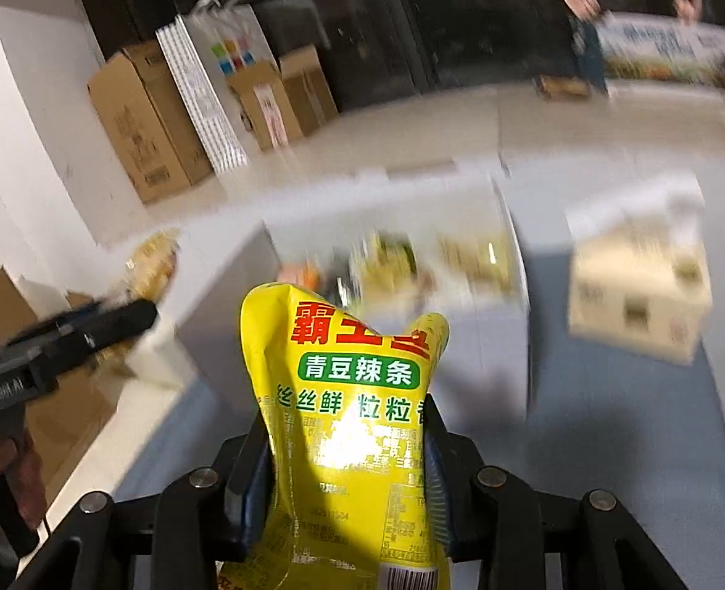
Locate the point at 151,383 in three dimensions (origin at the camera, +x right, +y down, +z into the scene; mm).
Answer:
(-570, 237, 897)

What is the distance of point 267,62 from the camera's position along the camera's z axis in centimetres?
68.3

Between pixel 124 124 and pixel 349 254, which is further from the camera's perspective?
pixel 124 124

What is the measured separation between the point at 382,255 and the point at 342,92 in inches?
30.51

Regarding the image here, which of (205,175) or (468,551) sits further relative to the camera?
(205,175)

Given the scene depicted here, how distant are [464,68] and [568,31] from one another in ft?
0.949

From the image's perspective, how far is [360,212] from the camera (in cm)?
42.2

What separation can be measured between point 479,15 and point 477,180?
2.092 ft

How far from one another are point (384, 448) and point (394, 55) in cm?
97.9

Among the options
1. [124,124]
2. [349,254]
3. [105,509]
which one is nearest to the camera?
[105,509]

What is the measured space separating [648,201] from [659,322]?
101 mm

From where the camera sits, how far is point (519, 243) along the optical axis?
1.473ft

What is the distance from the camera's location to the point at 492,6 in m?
0.658

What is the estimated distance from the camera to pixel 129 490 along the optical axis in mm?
316

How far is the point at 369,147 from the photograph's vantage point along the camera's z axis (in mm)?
565

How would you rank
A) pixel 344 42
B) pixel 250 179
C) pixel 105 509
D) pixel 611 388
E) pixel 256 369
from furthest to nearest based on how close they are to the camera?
pixel 344 42 → pixel 250 179 → pixel 611 388 → pixel 256 369 → pixel 105 509

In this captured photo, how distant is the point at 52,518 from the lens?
20.70 inches

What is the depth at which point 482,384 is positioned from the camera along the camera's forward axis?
0.858 ft

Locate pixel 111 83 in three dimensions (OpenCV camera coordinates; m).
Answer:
(-0.587, -0.513, 0.656)

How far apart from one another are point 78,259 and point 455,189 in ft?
3.380

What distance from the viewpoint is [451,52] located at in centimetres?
77.6

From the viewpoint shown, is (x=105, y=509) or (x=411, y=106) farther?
(x=411, y=106)

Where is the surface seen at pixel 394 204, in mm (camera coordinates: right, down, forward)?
(35, -99, 408)
